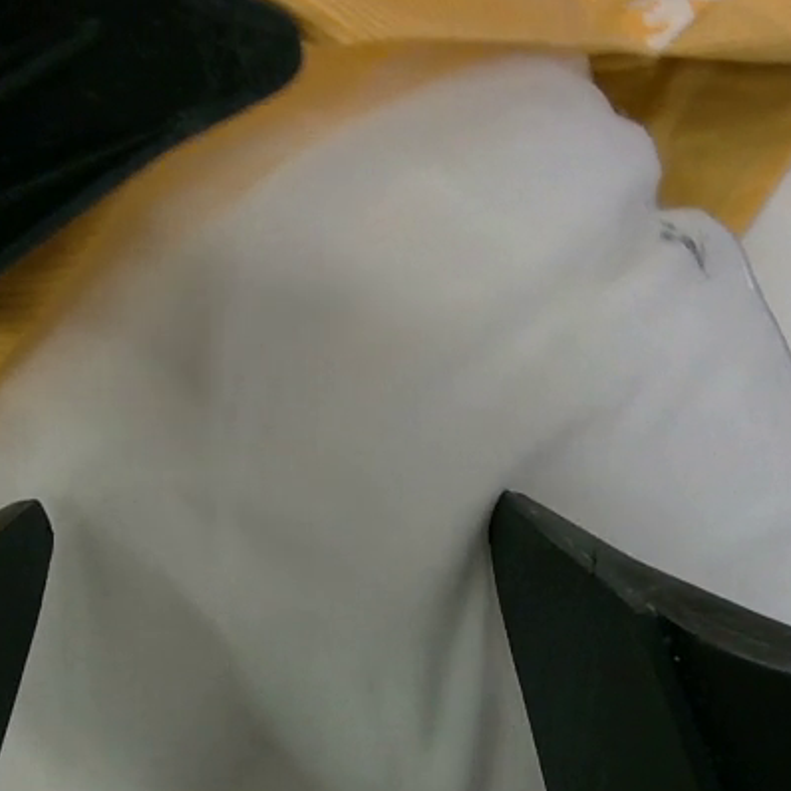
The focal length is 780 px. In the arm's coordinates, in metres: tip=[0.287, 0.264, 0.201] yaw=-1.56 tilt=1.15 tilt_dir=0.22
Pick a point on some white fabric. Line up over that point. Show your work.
White fabric: pixel (313, 448)
Spot straight below the gripper: (267, 506)
Offset right in the picture ≈ 0.010 m
Offset up in the picture ≈ 0.010 m
Picture right, in the arm's axes = (cos(yaw), sin(yaw)) = (cos(-1.56), sin(-1.56)) = (0.011, -1.000)
Picture up, in the arm's axes = (-sin(yaw), cos(yaw)) = (1.000, 0.011)
Move = offset right * picture right + offset up * picture up = 0.010 * (0.011, -1.000) + 0.010 * (1.000, 0.011) = (0.010, -0.010) m
Goal = tip + move = (0.287, 0.264) + (0.010, -0.010) = (0.297, 0.254) m
Distance to move = sqrt(0.010^2 + (-0.010)^2) = 0.014 m
Lined up already (within 0.02 m)? 0.014 < 0.02, so yes
